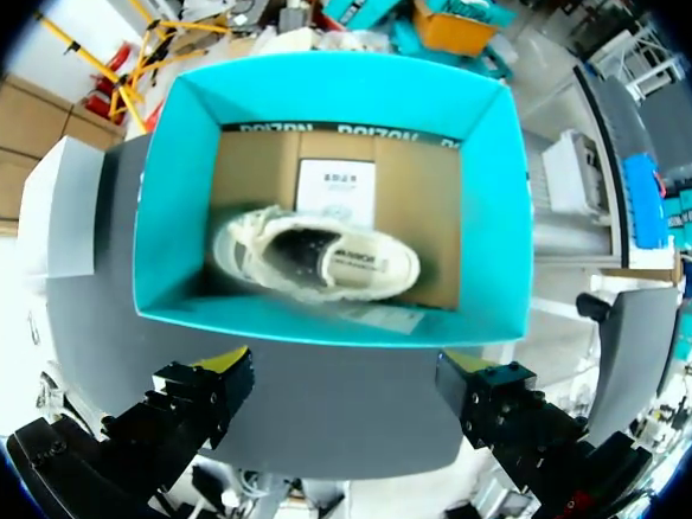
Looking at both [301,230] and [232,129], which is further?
[232,129]

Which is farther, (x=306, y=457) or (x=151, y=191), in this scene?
(x=306, y=457)

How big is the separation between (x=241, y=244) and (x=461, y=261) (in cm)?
29.8

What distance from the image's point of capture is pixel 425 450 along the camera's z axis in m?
0.346

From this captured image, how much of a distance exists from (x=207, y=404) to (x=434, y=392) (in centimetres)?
37.7

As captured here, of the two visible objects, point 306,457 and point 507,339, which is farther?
point 306,457

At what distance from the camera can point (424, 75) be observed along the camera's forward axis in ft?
0.706

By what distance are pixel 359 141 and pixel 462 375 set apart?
342 millimetres

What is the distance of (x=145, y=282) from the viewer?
204mm

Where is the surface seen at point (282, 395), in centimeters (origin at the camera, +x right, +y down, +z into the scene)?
(-9.9, 21.1, 34.3)

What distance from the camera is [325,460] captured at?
13.51 inches

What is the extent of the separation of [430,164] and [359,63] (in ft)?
0.612

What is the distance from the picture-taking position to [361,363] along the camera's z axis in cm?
34.5

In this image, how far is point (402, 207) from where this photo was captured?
1.133 ft

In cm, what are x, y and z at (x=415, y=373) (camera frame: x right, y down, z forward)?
(10.6, 17.4, 34.6)

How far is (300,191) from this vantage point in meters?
0.348

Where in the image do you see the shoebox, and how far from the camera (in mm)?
(174,198), 252 mm

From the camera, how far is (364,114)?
0.297m
